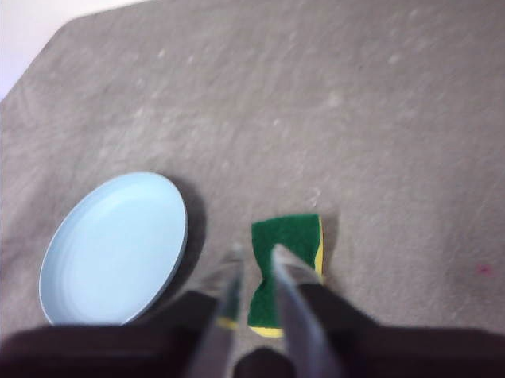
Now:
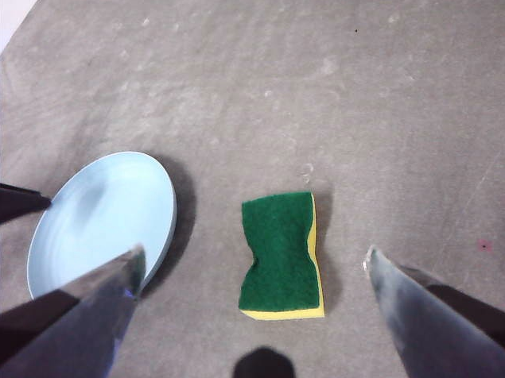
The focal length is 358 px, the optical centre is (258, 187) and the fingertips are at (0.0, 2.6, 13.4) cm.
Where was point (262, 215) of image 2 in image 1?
[271, 235]
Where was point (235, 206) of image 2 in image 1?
[245, 227]
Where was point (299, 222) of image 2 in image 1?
[307, 243]
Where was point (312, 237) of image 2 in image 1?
[319, 258]
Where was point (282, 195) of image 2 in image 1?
[290, 217]
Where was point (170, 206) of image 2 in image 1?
[182, 225]
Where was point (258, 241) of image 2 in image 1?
[267, 260]
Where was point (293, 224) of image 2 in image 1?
[301, 244]
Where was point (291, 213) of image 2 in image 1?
[299, 234]
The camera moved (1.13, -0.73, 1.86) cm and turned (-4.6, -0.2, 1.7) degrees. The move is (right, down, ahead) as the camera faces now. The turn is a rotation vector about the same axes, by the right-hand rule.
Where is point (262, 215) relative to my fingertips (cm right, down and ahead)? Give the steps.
Same point in image 1: (271, 235)
Lens distortion: small, but there's too little parallax to triangulate reliably
Depth by eye: about 31.4 cm
Right of the camera = (x - centre x) * depth / focal length = (262 - 258) * 31.4 / 358 = 0.4 cm
Down from the camera = (y - centre y) * depth / focal length = (215 - 187) * 31.4 / 358 = 2.5 cm
Offset = (right, down, depth) - fingertips = (0.4, 2.5, 31.4) - (0.0, 2.6, 13.4) = (0.4, -0.1, 18.0) cm
Between the fingers? no
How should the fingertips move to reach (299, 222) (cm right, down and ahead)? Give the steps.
Same point in image 1: (307, 243)
Lens distortion: small
Without the rotation = (307, 243) rotated by (4.6, 0.2, -1.7) degrees = (309, 212)
Parallax in x = 309 - 299 = 10 px
Pixels from centre = 309 - 258 = 51 px
Depth = (focal length * move right - pixels from centre * move ahead) / parallax = (358 * 1.13 - 51 * 1.86) / 10 = (404.54 - 94.86) / 10 = 309.68 / 10 = 31.0 cm
Right of the camera = (x - centre x) * depth / focal length = (299 - 258) * 31.0 / 358 = 3.6 cm
Down from the camera = (y - centre y) * depth / focal length = (222 - 187) * 31.0 / 358 = 3.0 cm
Offset = (right, down, depth) - fingertips = (3.6, 3.0, 31.0) - (0.0, 2.6, 13.4) = (3.6, 0.4, 17.6) cm
Between the fingers? no
